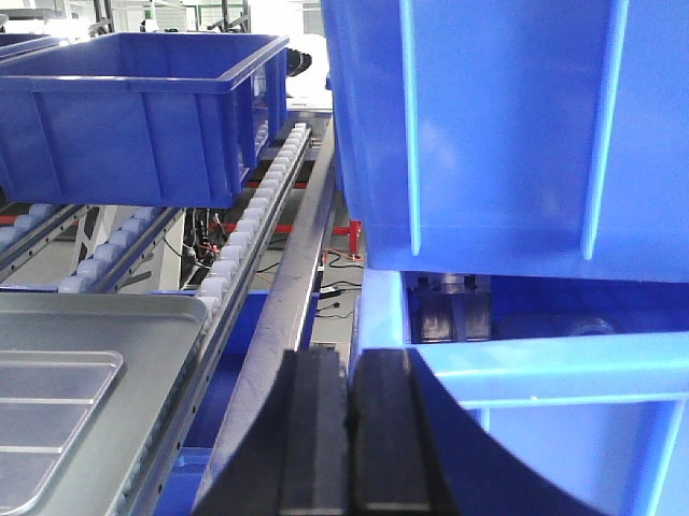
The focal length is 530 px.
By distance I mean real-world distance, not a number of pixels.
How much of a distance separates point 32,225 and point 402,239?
0.608m

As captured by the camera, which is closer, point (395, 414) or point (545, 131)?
point (395, 414)

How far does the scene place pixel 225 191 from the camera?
68.1 cm

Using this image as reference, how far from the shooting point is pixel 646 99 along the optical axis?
20.7cm

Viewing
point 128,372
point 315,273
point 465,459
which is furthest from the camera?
point 315,273

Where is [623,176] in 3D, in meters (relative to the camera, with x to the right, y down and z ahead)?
(0.117, -0.026, 0.224)

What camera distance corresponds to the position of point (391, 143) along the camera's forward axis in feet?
0.779

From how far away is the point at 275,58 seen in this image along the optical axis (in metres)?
0.891

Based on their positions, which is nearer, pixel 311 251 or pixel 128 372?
pixel 128 372

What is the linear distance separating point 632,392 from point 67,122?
2.143ft

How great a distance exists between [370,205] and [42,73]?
0.735 metres

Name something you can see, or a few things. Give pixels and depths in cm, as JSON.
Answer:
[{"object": "grey tray", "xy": [130, 354], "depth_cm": 42.1}, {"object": "large blue bin", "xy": [483, 130], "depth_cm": 22.6}]

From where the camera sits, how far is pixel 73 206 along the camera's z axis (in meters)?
0.755

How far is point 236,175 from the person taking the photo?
2.302ft

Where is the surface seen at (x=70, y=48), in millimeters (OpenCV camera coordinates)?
(-438, -307, 860)

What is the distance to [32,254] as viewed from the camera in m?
0.686

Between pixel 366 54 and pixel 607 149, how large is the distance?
107mm

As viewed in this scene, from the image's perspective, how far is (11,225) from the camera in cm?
68.3
